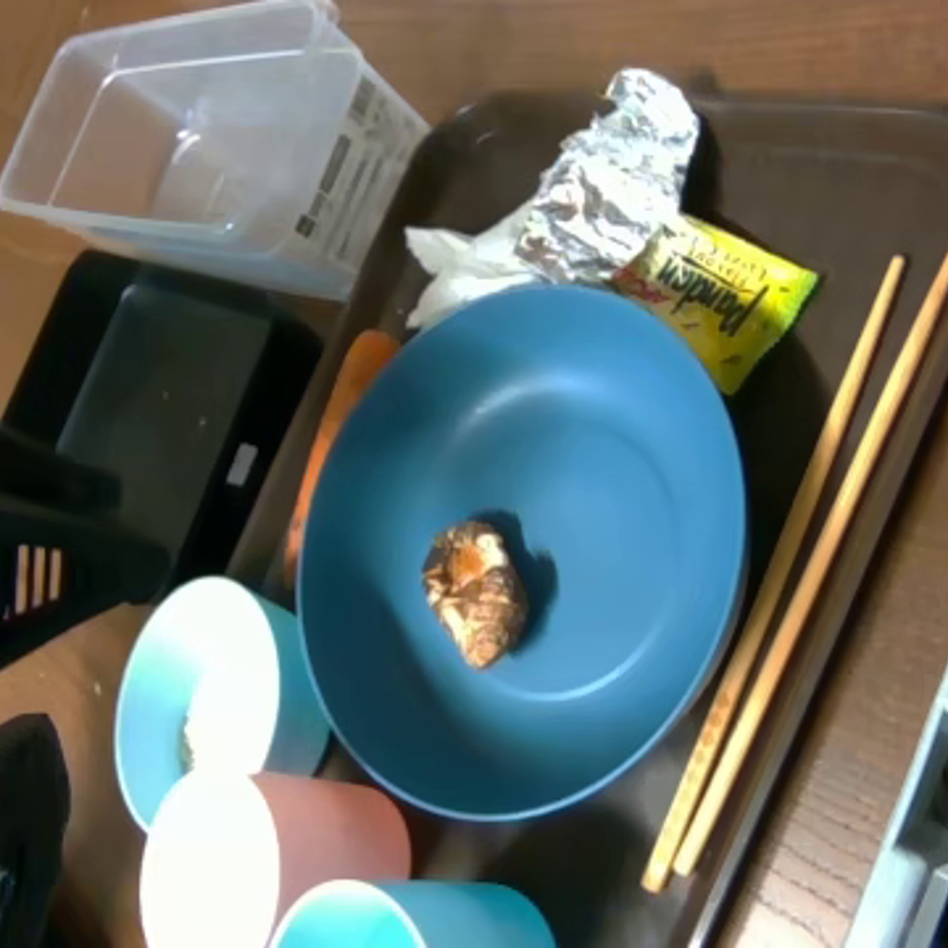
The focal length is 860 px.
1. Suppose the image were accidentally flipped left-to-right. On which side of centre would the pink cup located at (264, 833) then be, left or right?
Right.
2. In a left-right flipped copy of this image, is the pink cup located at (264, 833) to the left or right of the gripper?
Right.
